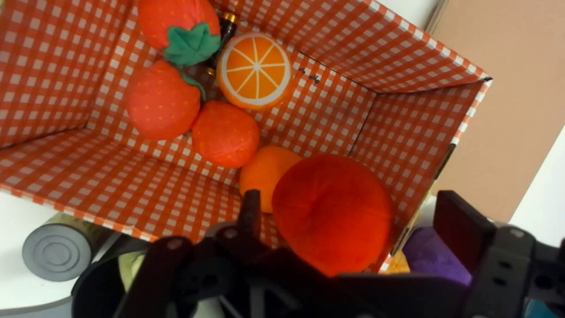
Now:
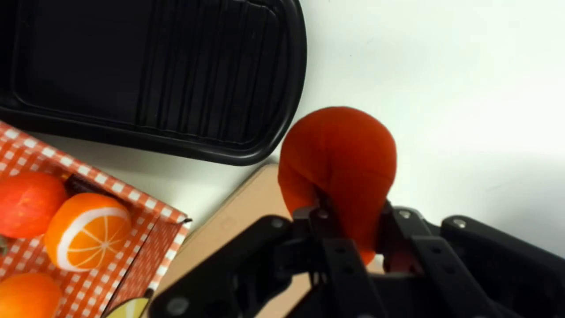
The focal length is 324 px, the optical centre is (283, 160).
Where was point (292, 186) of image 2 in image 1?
moved
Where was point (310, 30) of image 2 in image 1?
out of view
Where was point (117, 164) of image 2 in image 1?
out of view
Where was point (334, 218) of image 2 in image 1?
on the gripper
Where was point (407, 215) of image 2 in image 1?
on the gripper
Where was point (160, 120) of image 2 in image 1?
out of view
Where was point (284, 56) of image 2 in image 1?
out of view
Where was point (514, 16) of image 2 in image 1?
out of view
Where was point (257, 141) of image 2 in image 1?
out of view
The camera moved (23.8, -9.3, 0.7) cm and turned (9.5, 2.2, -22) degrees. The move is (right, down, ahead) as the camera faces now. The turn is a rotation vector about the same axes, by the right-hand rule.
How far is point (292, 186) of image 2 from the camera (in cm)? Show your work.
Match in image 1: it moved, so can't triangulate
Depth ≈ 15.5 cm
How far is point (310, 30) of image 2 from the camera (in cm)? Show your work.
Match in image 1: out of view, so can't triangulate
Depth ≈ 28.6 cm
